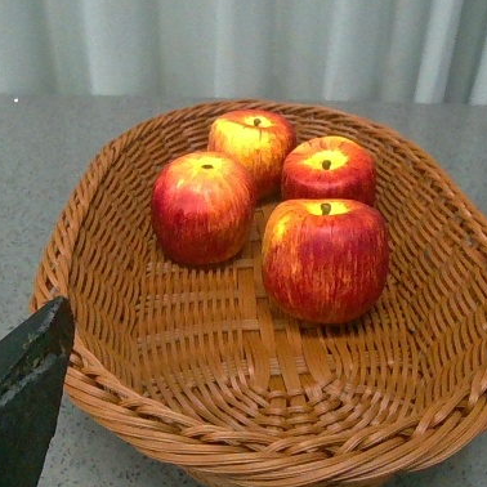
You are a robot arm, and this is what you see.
Input: Can you tell which is nearer the fingertips, the apple basket at x=275, y=447 or the apples at x=324, y=257? Use a full sentence.
Output: Of the apple basket at x=275, y=447 and the apples at x=324, y=257, the fingers are closer to the apple basket.
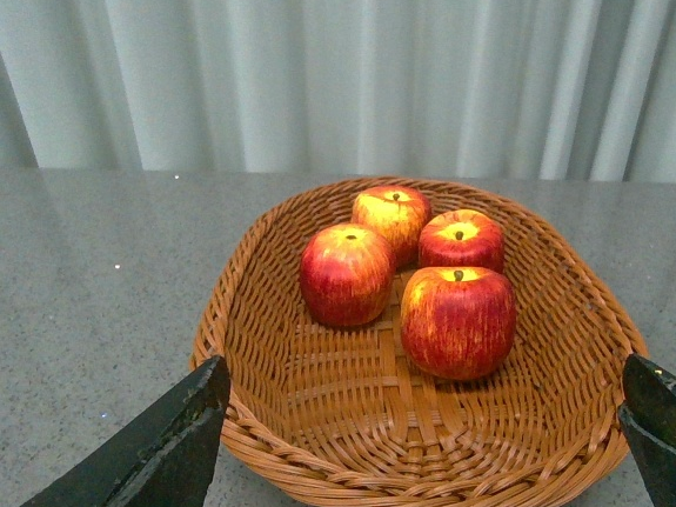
Input: Can you tell which is nearer the fingertips, the apple basket at x=294, y=458 or the apples at x=459, y=319? Use a full sentence.
Output: Of the apple basket at x=294, y=458 and the apples at x=459, y=319, the fingers are closer to the apple basket.
